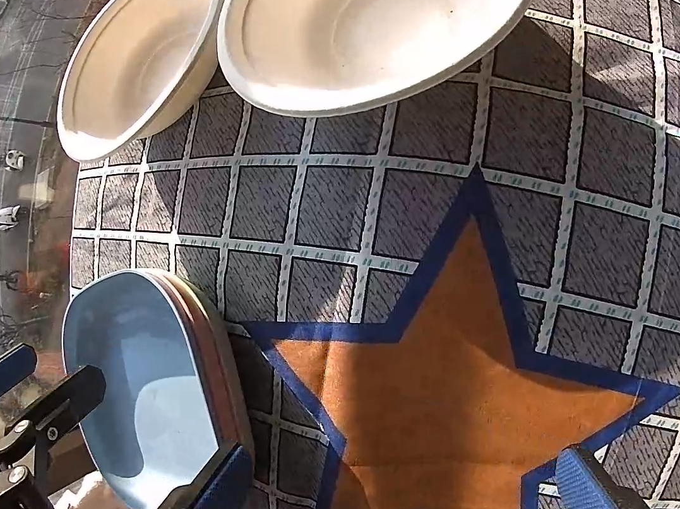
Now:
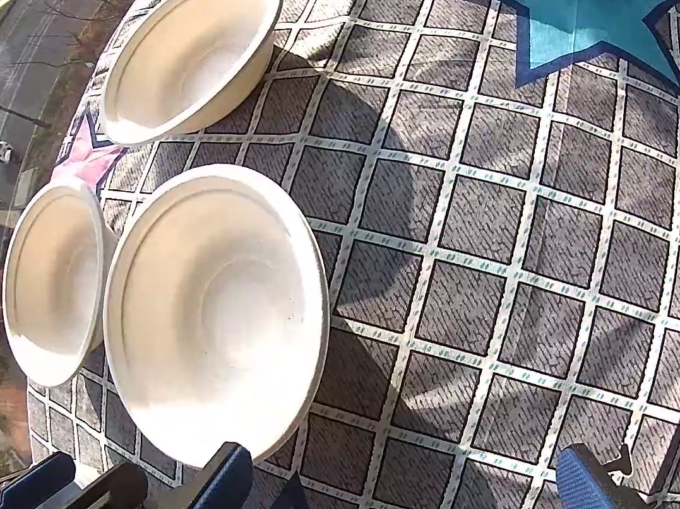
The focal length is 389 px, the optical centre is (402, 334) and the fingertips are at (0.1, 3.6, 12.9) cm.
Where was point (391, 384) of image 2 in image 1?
[573, 60]
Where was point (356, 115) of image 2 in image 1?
out of view
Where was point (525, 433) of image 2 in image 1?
out of view
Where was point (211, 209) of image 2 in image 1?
out of view
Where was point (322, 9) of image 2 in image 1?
out of view
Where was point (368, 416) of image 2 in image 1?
[557, 89]
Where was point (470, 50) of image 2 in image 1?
out of view
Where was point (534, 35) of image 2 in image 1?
out of view
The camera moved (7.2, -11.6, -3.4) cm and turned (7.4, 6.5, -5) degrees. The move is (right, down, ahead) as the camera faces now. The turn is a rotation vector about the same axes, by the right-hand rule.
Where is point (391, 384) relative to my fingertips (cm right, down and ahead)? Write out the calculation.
Same point in image 1: (573, 60)
Lens distortion: too large to triangulate
Estimated depth ≈ 17.7 cm
Right of the camera = (x - centre x) * depth / focal length = (391 - 402) * 17.7 / 389 = -0.5 cm
Down from the camera = (y - centre y) * depth / focal length = (384 - 334) * 17.7 / 389 = 2.3 cm
Offset = (right, down, depth) - fingertips = (-0.5, 2.3, 17.7) - (0.1, 3.6, 12.9) = (-0.6, -1.3, 4.8) cm
If I closed now, would that point be between the fingertips? no
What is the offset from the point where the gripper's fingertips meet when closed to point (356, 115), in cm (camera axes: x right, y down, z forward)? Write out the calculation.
Same point in image 1: out of view, so can't triangulate
Estimated depth ≈ 17.5 cm
Right of the camera ≈ -2.3 cm
Down from the camera ≈ -11.2 cm
Offset = (right, down, depth) - fingertips = (-2.3, -11.2, 17.5) - (0.1, 3.6, 12.9) = (-2.4, -14.8, 4.6) cm
If I closed now, would that point be between the fingertips? no
